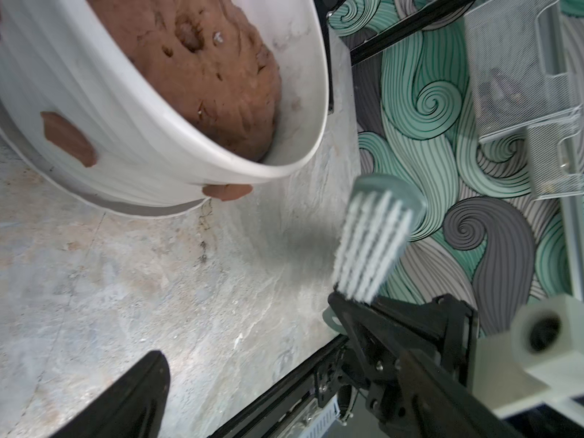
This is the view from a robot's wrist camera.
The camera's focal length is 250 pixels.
### Is the spot at pixel 500,87 set back farther from the camera than the spot at pixel 244,413? Yes or no?
Yes

### Any idea how far the spot at pixel 24,158 is from the spot at pixel 244,413, in centimetres? No need to be exact.
35

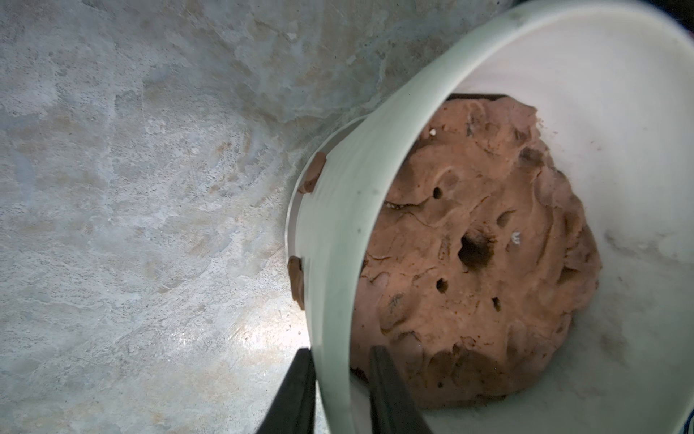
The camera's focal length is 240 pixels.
### Is the spot at pixel 511,348 set back farther from the camera than the spot at pixel 188,37? Yes or no?
No

### Any idea how far the spot at pixel 578,56 is from the spot at pixel 579,84, in centimetres? No need to be exact.
2

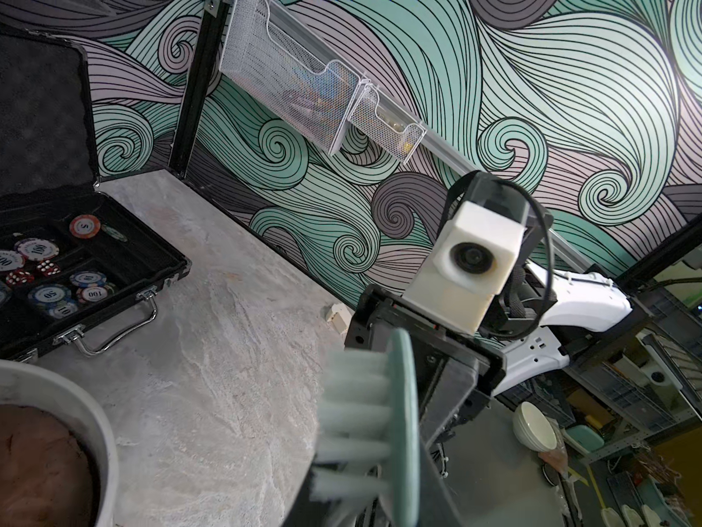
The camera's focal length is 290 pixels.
### Is the spot at pixel 614,150 set back farther from the camera than the spot at pixel 305,238? Yes or no?
No

### Any idea how far the spot at pixel 422,167 is from the spot at pixel 588,178, in centimetres? No need to be exact.
34

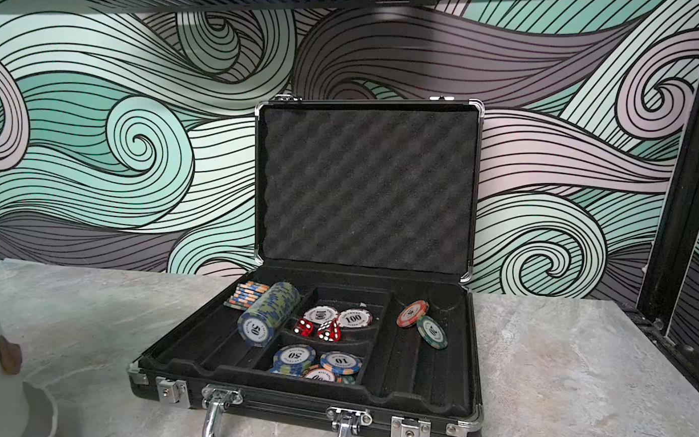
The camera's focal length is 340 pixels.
### Is the spot at pixel 419,195 set back farther from the camera than the spot at pixel 427,322? Yes or no?
Yes

### Any idea how far the spot at pixel 342,57 is from the spot at pixel 207,318, in centimetres? No need to be exact.
33

